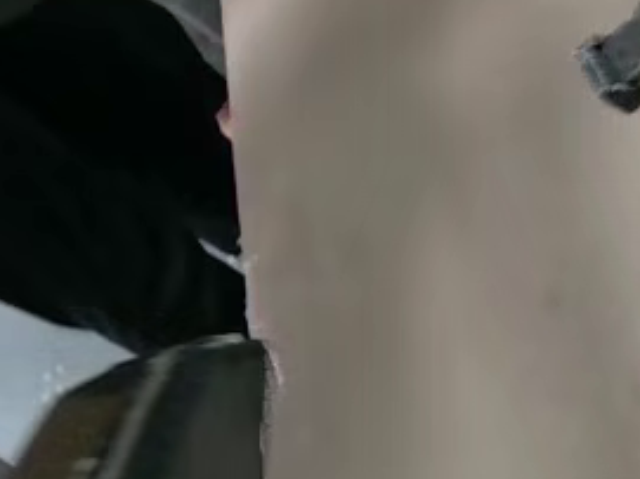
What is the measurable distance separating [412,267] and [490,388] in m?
0.043

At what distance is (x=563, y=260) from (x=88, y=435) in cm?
14.6

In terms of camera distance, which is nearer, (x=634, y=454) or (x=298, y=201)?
(x=634, y=454)

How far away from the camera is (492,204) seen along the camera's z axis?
8.83 inches

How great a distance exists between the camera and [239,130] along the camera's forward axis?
31.2 centimetres

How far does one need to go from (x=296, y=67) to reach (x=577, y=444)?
0.162 meters

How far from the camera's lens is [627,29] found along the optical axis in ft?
0.473

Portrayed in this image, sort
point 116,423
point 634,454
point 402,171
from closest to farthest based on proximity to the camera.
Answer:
1. point 116,423
2. point 634,454
3. point 402,171

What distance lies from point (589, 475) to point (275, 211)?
13.6cm

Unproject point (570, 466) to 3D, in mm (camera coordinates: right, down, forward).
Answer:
(51, 47, 184)

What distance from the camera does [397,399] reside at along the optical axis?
0.737 ft

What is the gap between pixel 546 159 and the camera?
0.709ft

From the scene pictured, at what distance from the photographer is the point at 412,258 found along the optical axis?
0.238 metres

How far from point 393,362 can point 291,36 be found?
0.125m

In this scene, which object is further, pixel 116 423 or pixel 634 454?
pixel 634 454

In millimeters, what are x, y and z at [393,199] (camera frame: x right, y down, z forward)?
(20, -11, 250)

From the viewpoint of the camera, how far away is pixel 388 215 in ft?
0.817

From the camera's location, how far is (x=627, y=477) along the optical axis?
0.175m

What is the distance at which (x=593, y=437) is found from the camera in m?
0.183

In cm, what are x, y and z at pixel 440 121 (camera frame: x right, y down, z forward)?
(3.2, -3.1, 24.6)

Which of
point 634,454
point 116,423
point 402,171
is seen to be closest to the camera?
point 116,423

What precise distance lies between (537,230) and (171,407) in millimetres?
148

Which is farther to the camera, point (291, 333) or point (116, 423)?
point (291, 333)
